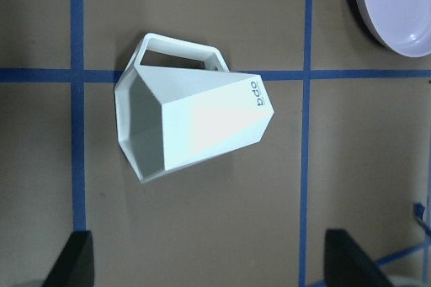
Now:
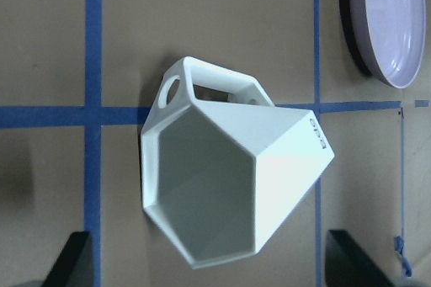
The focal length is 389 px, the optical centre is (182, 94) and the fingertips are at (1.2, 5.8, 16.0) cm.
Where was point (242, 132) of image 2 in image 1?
[163, 88]
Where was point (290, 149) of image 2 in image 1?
[211, 102]
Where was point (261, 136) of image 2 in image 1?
[180, 91]
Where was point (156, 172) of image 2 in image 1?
[128, 117]
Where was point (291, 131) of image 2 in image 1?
[218, 89]
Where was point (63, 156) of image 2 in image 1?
[55, 103]
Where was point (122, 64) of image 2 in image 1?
[100, 38]
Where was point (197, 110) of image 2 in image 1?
[137, 73]
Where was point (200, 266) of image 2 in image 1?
[144, 181]
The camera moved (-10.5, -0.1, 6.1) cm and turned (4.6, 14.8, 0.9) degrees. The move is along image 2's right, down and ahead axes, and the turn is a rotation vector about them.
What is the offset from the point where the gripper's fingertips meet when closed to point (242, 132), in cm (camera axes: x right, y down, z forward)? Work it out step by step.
Match in image 1: (163, 88)
Lens distortion: small
Corrected for the turn = (163, 88) rotated by (-4.6, -14.8, -0.9) degrees = (59, 121)
Parallax in x = 59 - 242 = -183 px
Pixels from centre = 59 - 182 = -123 px
Depth = (focal length * move right - pixels from centre * move ahead) / parallax = (389 * (-10.5) - (-123) * 6.1) / (-183) = (-4084.5 - (-750.3)) / (-183) = -3334.2 / (-183) = 18.2 cm
Right of the camera = (x - centre x) * depth / focal length = (242 - 182) * 18.2 / 389 = 2.8 cm
Down from the camera = (y - centre y) * depth / focal length = (132 - 94) * 18.2 / 389 = 1.8 cm
Offset = (right, down, depth) - fingertips = (2.8, 1.8, 18.2) - (1.2, 5.8, 16.0) = (1.6, -4.0, 2.2) cm
Would the fingertips close on that exact spot? no
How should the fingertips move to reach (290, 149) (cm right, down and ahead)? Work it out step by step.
Match in image 1: (211, 102)
Lens distortion: small
Corrected for the turn = (211, 102) rotated by (-4.6, -14.8, -0.9) degrees = (110, 134)
Parallax in x = 110 - 290 = -180 px
Pixels from centre = 110 - 182 = -72 px
Depth = (focal length * move right - pixels from centre * move ahead) / parallax = (389 * (-10.5) - (-72) * 6.1) / (-180) = (-4084.5 - (-439.2)) / (-180) = -3645.3 / (-180) = 20.3 cm
Right of the camera = (x - centre x) * depth / focal length = (290 - 182) * 20.3 / 389 = 5.6 cm
Down from the camera = (y - centre y) * depth / focal length = (149 - 94) * 20.3 / 389 = 2.9 cm
Offset = (right, down, depth) - fingertips = (5.6, 2.9, 20.3) - (1.2, 5.8, 16.0) = (4.4, -2.9, 4.3) cm
Would the fingertips close on that exact spot? no
